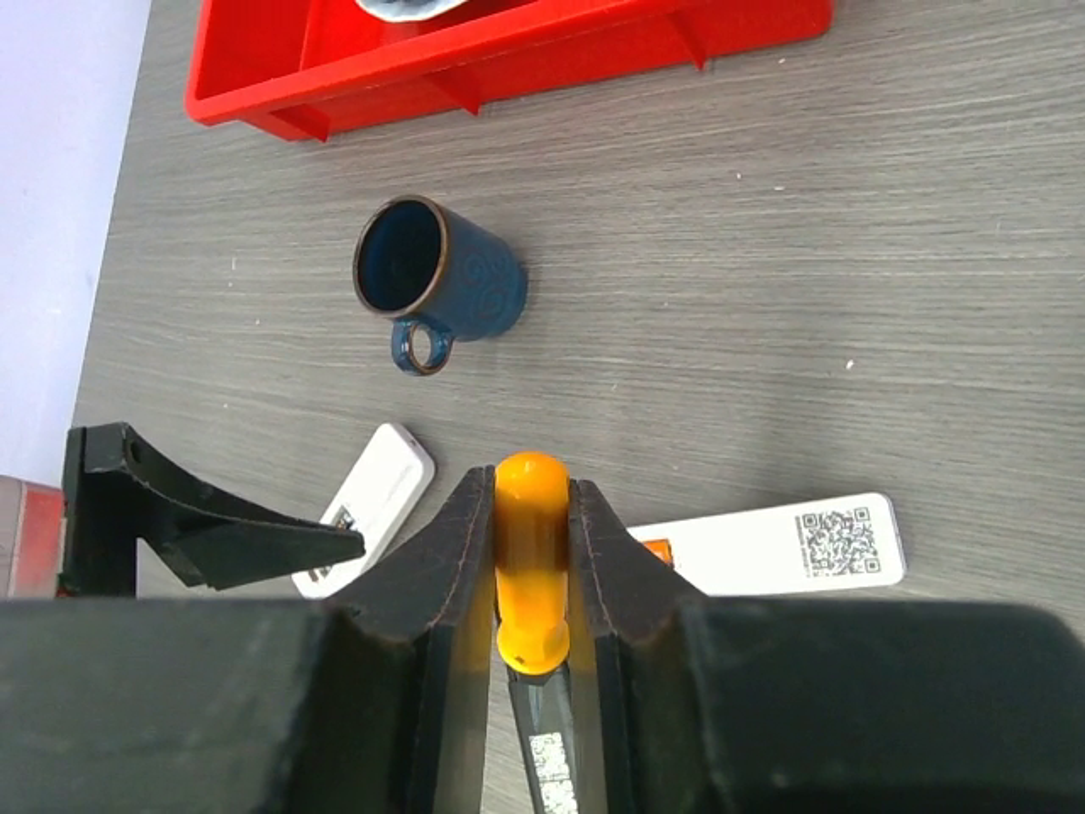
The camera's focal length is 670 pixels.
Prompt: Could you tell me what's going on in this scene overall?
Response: Dark gripper fingers are holding a yellow-orange object above a grey, wood-grain surface. A dark blue mug lies on the surface near some white items, one of which carries a QR code. Part of a red container shows at the top, and a black angular piece sticks in from the left.

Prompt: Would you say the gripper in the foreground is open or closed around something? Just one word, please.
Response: Closed

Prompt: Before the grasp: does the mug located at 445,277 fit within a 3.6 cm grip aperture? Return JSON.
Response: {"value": false}

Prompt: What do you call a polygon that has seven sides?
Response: A heptagon

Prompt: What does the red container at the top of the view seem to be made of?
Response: Hard plastic

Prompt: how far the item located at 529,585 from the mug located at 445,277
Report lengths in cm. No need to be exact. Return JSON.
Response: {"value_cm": 21}

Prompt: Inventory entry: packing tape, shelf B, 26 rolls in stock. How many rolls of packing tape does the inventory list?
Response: The inventory lists 26 rolls of packing tape.

